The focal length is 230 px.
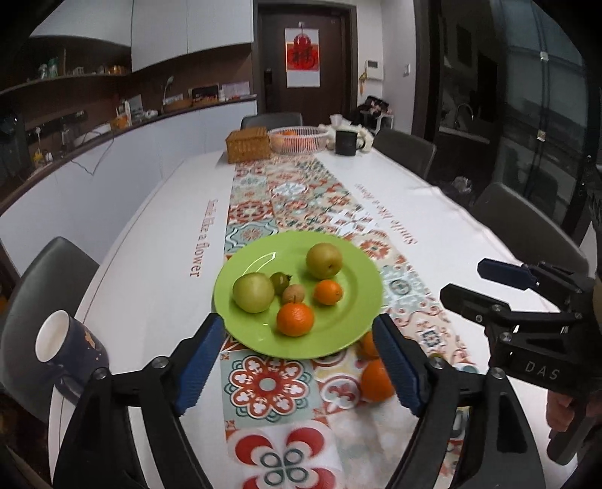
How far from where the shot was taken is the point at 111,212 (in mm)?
931

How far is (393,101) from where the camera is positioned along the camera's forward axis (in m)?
1.677

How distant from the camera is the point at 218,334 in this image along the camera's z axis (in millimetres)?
106

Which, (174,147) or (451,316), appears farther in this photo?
(174,147)

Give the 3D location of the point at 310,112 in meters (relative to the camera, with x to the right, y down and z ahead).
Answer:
(0.123, -1.457, 2.023)

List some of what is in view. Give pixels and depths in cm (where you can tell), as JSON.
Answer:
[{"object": "green plate", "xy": [339, 331], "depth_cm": 24.1}, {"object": "dark blue mug", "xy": [70, 354]}]

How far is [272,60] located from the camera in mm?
1607

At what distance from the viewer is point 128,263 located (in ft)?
1.190

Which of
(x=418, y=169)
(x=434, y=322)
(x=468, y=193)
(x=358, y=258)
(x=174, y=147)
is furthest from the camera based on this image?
(x=468, y=193)

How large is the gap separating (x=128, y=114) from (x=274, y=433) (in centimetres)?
189.7

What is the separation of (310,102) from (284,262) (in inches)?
88.10

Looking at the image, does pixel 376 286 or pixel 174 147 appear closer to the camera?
pixel 376 286

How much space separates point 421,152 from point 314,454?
0.869 m

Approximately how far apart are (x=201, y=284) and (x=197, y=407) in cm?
18.4

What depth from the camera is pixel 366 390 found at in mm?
179

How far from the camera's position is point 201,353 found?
3.35 inches

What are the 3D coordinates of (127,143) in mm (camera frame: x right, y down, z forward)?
(-1095, -722, 1047)

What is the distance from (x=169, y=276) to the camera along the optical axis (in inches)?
13.20
